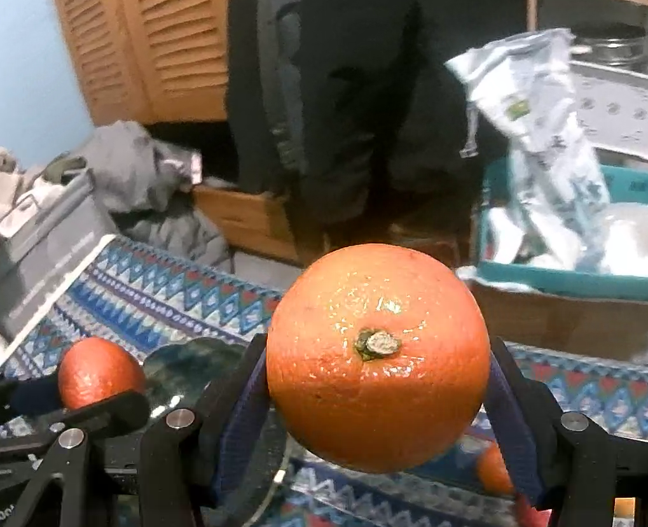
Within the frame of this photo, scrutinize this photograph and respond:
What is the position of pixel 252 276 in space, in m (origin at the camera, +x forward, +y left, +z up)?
(1.082, 0.200, -0.037)

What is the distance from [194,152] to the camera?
1058 mm

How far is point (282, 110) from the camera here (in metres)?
0.625

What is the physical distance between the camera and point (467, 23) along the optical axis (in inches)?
18.53

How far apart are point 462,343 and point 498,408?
0.020 meters

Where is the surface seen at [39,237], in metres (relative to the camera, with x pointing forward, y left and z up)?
(0.563, 0.510, 0.037)

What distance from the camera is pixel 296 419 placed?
0.090 meters

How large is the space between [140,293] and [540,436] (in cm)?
58.9

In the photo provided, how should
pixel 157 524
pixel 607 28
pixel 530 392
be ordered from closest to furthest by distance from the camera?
1. pixel 157 524
2. pixel 530 392
3. pixel 607 28

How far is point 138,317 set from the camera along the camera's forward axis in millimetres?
527

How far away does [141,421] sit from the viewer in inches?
6.24

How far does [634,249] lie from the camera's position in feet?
1.419

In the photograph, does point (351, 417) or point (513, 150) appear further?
point (513, 150)

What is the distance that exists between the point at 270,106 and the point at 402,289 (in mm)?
614

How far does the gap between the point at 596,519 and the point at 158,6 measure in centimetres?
98.0

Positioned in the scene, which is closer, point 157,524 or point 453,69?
point 157,524

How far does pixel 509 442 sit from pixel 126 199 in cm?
96.1

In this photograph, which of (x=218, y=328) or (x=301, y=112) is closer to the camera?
(x=218, y=328)

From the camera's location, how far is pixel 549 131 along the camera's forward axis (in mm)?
500

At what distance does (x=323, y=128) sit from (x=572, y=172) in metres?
0.394

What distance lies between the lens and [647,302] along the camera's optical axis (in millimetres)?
414

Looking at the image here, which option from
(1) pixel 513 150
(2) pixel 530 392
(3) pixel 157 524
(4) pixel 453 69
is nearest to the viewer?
(3) pixel 157 524

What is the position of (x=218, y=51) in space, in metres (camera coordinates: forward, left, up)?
(0.703, 0.230, 0.428)
